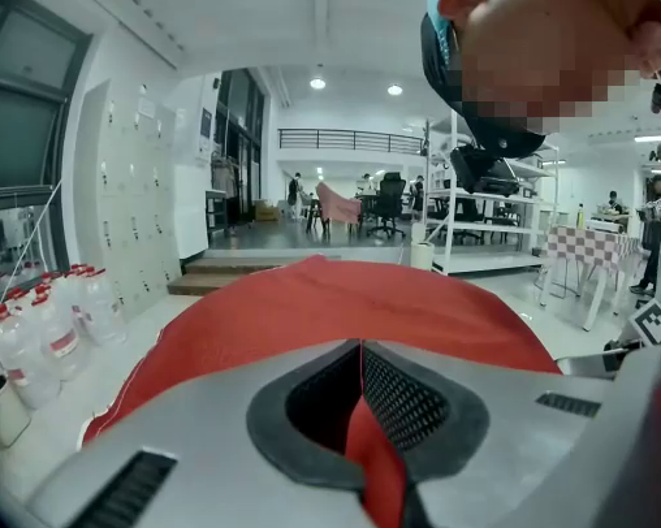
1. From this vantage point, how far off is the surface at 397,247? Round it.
241 centimeters.
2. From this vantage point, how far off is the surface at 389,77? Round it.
461 centimeters.
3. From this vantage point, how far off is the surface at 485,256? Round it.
224 centimeters.
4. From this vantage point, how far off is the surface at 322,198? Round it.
299 centimeters.
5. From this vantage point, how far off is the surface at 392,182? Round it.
332 centimeters.
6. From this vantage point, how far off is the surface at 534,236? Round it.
228 centimeters.
